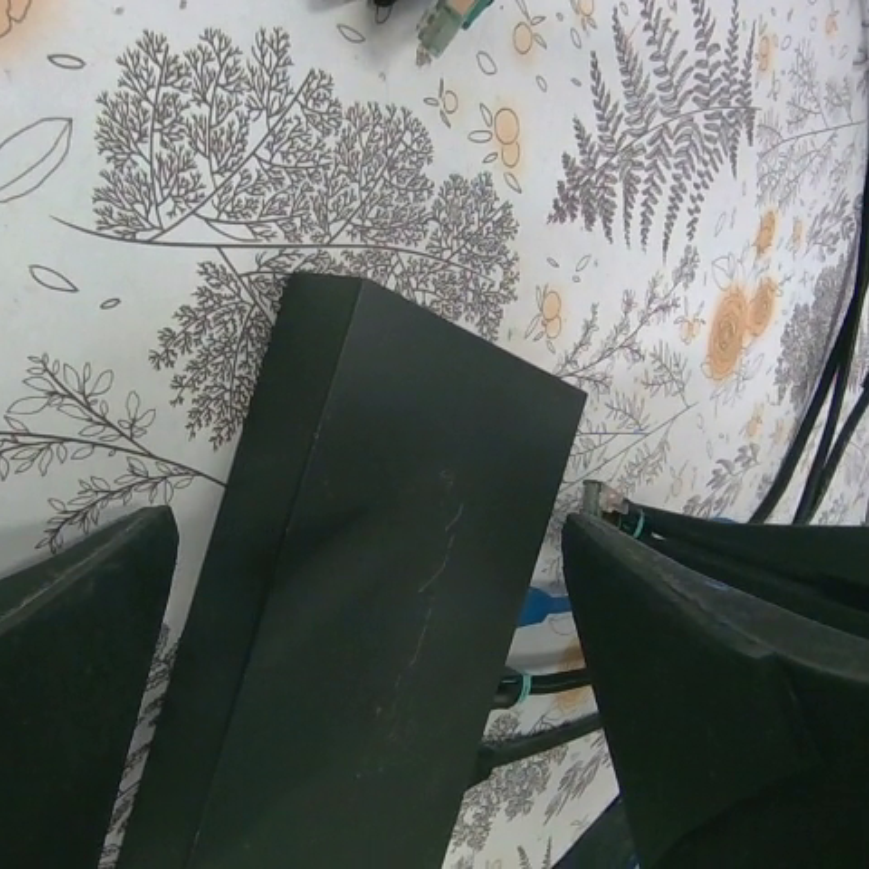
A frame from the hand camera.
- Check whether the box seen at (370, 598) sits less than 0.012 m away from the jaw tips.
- No.
